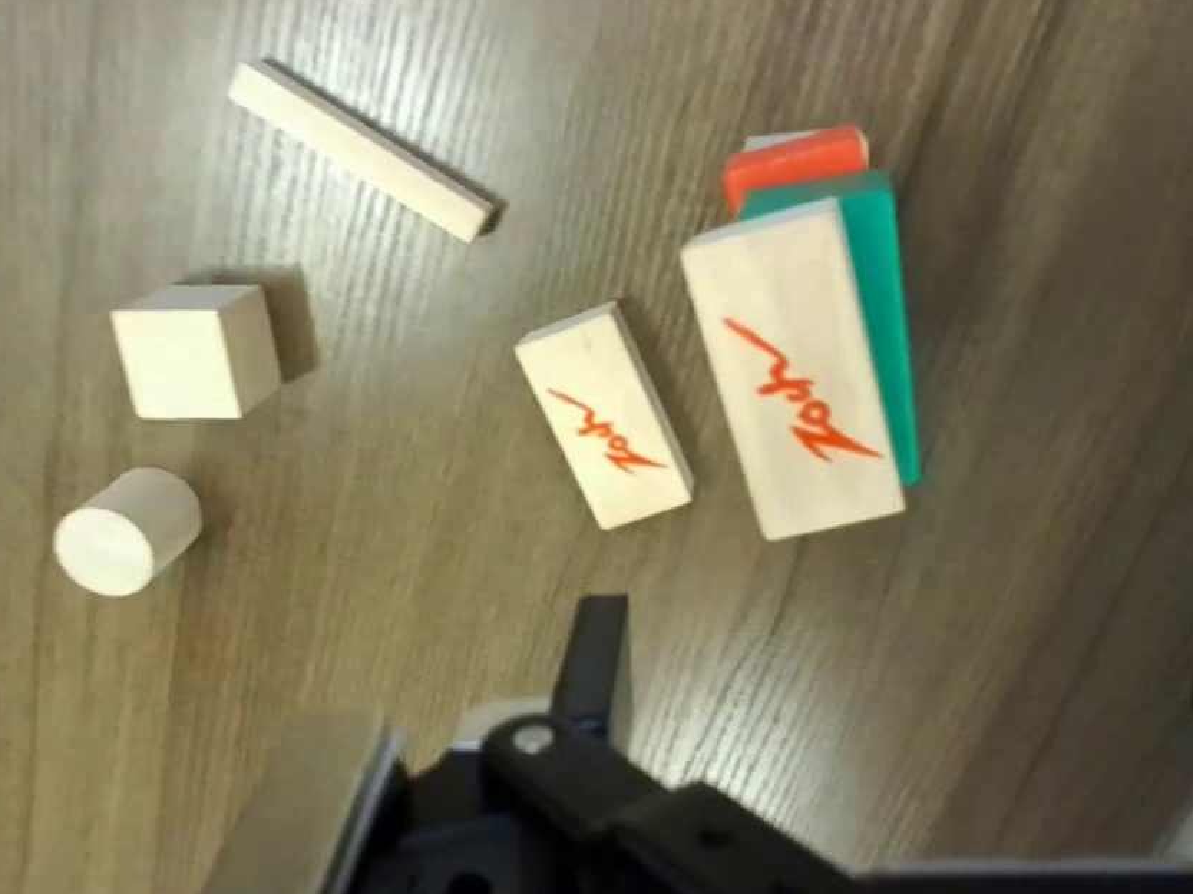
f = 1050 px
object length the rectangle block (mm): 62
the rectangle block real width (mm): 32
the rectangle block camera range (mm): 292
